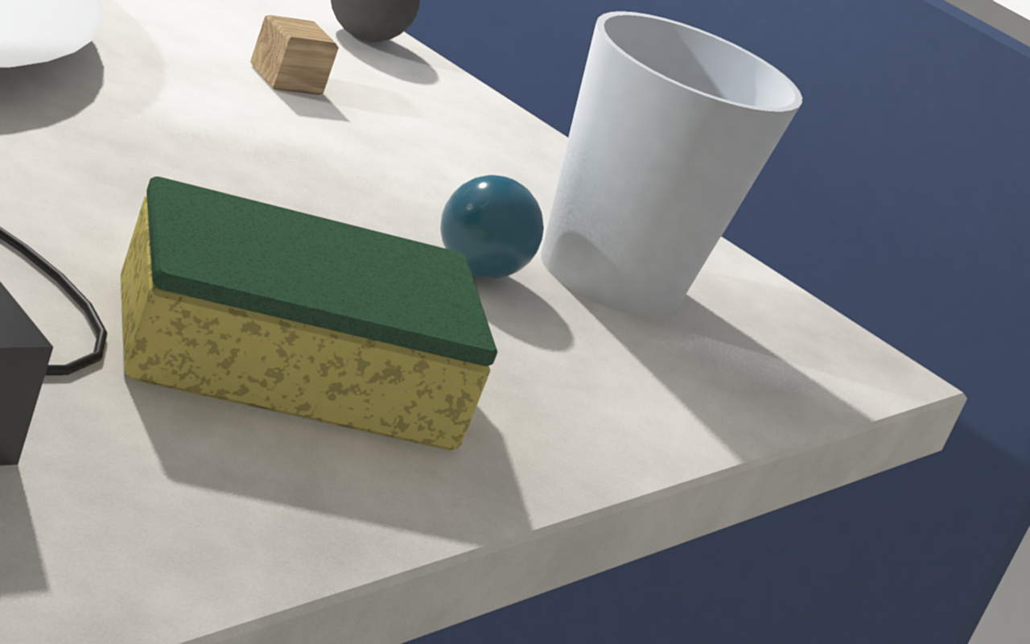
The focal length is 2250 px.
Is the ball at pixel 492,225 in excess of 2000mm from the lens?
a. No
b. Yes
a. No
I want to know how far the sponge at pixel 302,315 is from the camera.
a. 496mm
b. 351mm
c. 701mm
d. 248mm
c. 701mm
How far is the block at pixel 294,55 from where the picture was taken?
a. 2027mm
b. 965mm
b. 965mm
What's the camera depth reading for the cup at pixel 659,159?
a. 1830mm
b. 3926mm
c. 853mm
c. 853mm
